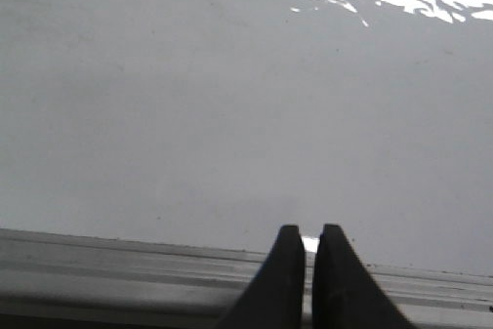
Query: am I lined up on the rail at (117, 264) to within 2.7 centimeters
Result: No
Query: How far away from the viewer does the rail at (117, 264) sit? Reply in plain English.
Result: The rail at (117, 264) has a depth from the camera of 15 centimeters.
